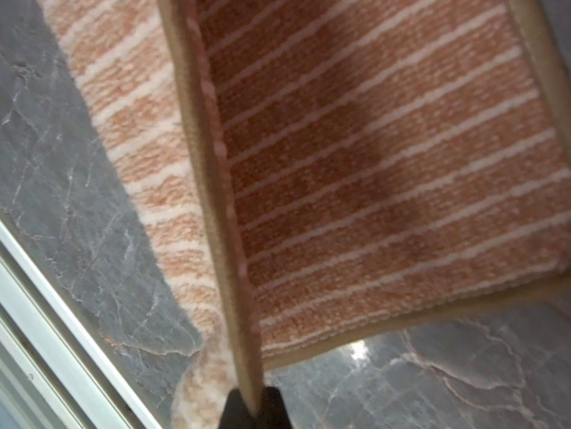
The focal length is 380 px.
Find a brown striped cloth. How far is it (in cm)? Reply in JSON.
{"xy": [299, 24], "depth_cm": 13.1}
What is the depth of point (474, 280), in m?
0.13
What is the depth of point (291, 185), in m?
0.14
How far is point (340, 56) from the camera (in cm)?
12.9
